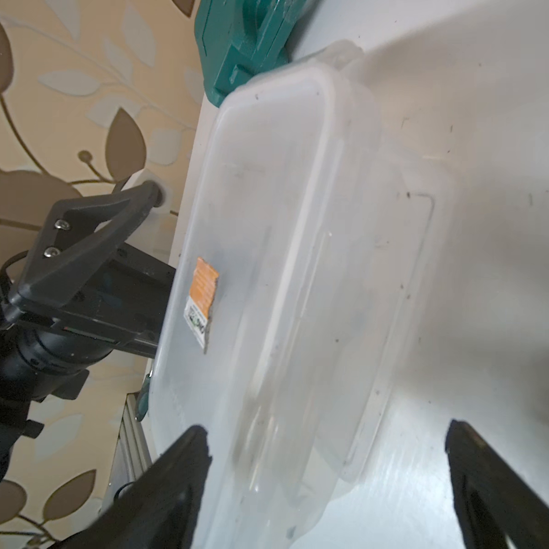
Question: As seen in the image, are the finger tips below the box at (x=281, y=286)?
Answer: yes

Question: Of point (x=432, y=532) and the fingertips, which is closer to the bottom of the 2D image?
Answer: point (x=432, y=532)

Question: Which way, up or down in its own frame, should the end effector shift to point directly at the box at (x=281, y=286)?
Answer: up

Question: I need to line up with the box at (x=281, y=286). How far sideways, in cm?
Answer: left: 1.4

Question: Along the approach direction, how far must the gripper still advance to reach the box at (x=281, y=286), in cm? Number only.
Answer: 2.3

